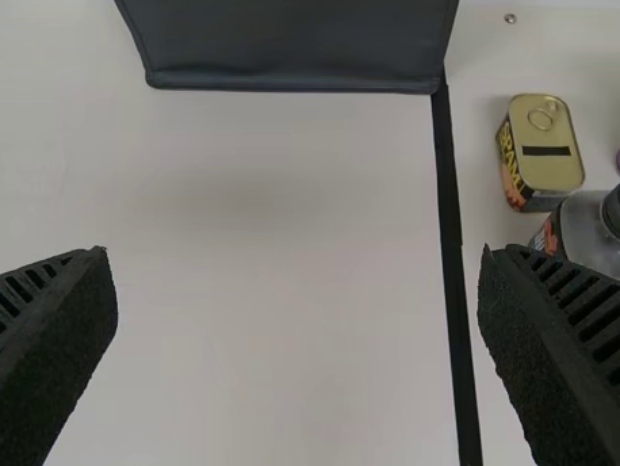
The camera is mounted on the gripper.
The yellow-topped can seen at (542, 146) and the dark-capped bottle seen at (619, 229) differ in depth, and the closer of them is the dark-capped bottle.
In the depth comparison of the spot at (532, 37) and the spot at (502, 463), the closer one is the spot at (502, 463).
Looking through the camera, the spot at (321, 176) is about fifty-one centimetres away.
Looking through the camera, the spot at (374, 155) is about fifty-two centimetres away.
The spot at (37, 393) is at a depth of eight centimetres.
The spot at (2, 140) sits fifty-three centimetres from the camera.
